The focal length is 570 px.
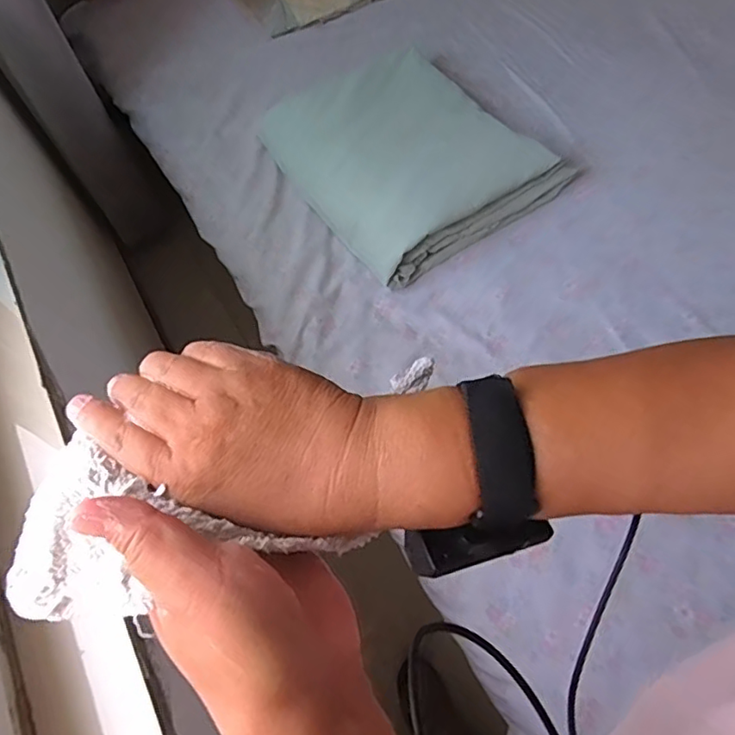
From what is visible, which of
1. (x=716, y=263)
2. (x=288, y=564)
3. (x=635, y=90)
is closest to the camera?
(x=288, y=564)

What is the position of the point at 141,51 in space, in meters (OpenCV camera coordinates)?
(-0.529, -0.740, 1.252)

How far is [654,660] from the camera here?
0.733 metres

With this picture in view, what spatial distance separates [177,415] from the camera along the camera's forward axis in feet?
0.820

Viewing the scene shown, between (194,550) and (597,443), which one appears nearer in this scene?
(194,550)

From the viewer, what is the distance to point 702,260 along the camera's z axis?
1.028 m

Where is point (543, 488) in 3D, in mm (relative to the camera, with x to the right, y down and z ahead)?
(73, 50, 247)

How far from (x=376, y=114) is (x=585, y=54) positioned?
1.729 ft

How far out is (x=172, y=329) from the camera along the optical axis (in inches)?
61.32

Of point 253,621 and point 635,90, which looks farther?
point 635,90

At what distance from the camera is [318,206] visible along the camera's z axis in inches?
43.75

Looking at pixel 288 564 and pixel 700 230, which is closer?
pixel 288 564

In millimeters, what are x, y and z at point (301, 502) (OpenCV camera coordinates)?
(-28, 56, 243)

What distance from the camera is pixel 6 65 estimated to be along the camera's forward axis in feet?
3.533

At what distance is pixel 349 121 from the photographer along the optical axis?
3.811 feet

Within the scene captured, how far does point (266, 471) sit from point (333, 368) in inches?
28.40

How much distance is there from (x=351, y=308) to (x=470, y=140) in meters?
0.404

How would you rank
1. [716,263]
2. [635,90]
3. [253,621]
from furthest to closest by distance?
1. [635,90]
2. [716,263]
3. [253,621]

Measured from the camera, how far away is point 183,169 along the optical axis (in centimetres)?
118.5

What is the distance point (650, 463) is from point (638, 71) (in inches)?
50.97

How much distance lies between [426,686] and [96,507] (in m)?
1.054

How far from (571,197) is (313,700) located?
42.19 inches

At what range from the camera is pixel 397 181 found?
1.073m
